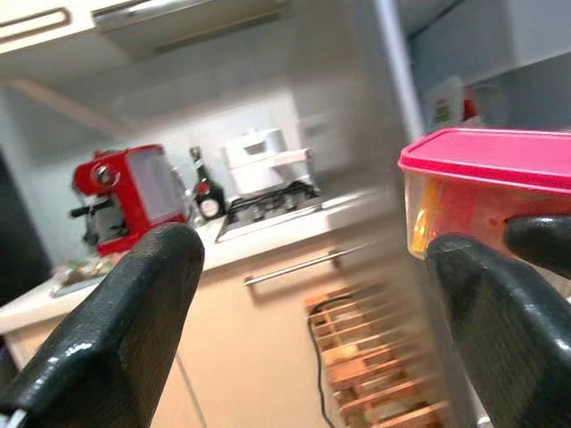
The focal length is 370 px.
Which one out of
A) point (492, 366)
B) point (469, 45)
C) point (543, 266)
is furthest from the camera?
point (469, 45)

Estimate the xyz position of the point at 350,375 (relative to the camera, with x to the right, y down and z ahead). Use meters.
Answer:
(0.085, 0.215, 0.476)

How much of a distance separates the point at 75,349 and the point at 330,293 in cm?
72.4

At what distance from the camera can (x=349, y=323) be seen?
638mm

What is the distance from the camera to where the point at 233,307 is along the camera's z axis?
74.4cm

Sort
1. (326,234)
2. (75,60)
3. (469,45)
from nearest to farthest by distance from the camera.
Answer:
(469,45) → (326,234) → (75,60)

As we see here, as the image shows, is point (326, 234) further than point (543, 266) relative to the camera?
Yes

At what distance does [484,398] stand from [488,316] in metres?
0.02

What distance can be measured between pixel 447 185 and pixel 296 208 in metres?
0.62

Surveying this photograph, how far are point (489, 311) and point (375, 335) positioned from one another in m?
0.53

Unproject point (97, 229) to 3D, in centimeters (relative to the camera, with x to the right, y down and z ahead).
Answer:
(-55.0, 4.5, 104.8)

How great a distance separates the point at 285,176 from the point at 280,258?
318mm

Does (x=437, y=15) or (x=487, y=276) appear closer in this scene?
(x=487, y=276)

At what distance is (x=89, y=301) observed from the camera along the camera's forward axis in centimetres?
6.4

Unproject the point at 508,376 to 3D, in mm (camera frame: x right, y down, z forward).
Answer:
(42, 30, 67)

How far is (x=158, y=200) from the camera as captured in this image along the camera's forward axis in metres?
1.01

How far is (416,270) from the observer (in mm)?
300

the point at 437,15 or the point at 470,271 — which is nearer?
the point at 470,271

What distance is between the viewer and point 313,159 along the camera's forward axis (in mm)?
686

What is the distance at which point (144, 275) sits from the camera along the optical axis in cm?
7.0

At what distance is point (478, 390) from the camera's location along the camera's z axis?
7.8 centimetres

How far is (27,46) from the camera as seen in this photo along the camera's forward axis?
82.6 cm

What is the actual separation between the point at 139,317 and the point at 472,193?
0.16 m
